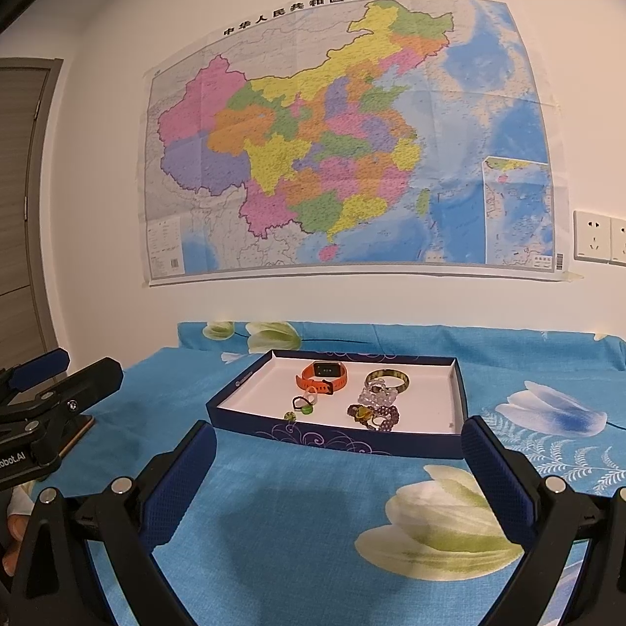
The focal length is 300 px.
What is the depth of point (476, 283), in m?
0.473
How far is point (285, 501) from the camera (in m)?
0.234
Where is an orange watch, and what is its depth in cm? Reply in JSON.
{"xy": [320, 369], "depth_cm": 45.1}
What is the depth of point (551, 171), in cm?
36.3
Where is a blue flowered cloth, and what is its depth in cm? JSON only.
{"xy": [292, 540], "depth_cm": 19.4}
